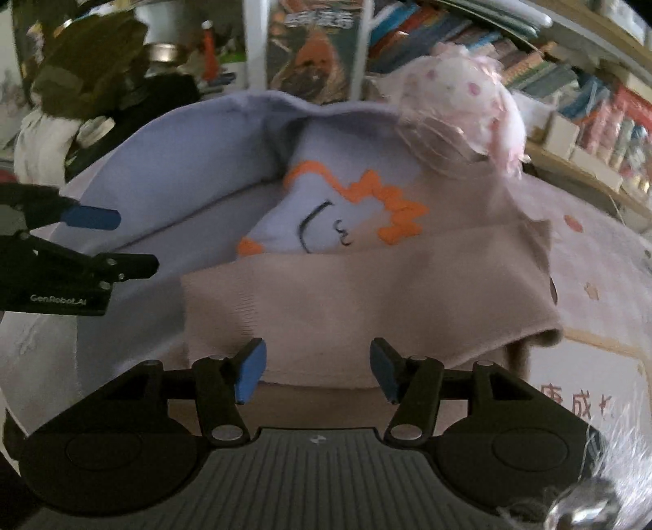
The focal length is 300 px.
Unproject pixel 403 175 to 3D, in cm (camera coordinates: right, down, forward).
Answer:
(9.2, -10.4, 30.6)

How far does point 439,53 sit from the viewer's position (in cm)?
31.3

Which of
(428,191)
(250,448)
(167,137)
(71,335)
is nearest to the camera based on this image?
(250,448)

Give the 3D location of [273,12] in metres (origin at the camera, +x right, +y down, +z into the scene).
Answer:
(-0.076, -0.447, 0.376)

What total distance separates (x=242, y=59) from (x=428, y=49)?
377mm

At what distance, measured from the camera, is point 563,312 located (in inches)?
8.42

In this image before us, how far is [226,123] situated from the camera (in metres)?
0.287

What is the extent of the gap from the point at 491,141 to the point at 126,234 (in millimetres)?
454

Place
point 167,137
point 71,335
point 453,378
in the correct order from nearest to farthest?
point 453,378 < point 71,335 < point 167,137

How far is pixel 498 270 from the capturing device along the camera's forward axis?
0.193 meters

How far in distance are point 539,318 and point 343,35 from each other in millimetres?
441

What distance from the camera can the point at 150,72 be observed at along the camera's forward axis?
0.555 meters

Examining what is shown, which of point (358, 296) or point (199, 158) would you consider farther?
point (199, 158)

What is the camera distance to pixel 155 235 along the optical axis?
25.8cm

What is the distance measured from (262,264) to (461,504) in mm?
175

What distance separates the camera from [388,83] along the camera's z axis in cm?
39.5

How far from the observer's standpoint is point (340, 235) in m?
0.247

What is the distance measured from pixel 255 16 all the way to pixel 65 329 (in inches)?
21.10

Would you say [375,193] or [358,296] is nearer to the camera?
[358,296]

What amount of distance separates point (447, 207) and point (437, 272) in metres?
0.121

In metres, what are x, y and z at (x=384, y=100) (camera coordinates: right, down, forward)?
(0.104, -0.266, 0.408)

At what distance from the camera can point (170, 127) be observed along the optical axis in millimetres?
260

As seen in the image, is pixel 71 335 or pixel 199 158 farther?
pixel 199 158
